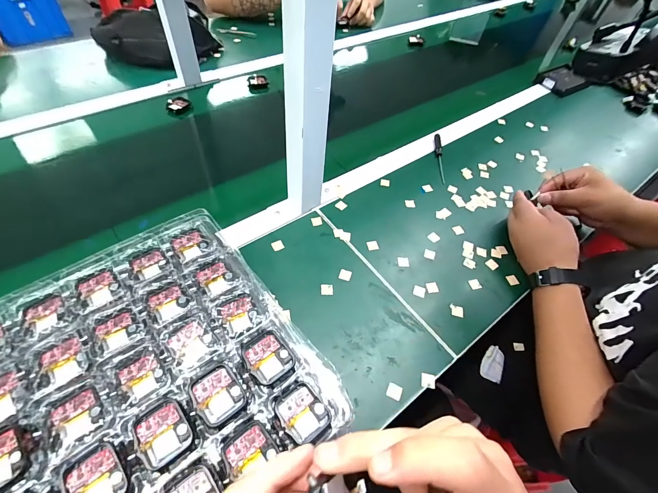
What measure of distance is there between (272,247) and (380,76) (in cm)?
179.0

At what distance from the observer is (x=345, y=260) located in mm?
485

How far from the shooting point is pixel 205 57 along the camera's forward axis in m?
0.819

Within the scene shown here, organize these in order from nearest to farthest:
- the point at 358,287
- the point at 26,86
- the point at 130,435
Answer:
1. the point at 130,435
2. the point at 358,287
3. the point at 26,86

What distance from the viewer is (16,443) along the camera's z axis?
0.248 metres

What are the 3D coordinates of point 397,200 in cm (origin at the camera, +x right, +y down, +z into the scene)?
(12.0, -8.0, 57.2)

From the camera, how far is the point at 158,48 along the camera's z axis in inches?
28.25

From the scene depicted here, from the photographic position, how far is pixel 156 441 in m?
0.256

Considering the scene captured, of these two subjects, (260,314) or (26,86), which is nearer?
(260,314)

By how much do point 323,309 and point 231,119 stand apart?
0.609 m

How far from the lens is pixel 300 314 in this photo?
42.6 cm

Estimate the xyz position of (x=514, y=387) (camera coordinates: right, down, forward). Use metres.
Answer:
(0.321, 0.244, 0.568)

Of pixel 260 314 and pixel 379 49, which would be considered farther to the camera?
pixel 379 49

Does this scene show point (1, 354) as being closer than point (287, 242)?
Yes

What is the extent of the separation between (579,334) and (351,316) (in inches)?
11.21

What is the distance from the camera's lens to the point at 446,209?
567 millimetres

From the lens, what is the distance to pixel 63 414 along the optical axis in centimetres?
26.7

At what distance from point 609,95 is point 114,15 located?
1.287 meters

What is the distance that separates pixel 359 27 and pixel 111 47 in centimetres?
67.5

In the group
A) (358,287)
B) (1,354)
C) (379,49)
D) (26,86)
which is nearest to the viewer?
(1,354)

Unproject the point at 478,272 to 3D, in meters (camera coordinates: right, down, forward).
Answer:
(0.225, 0.040, 0.493)

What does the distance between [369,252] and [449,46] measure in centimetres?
176.1

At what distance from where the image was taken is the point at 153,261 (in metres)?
0.366
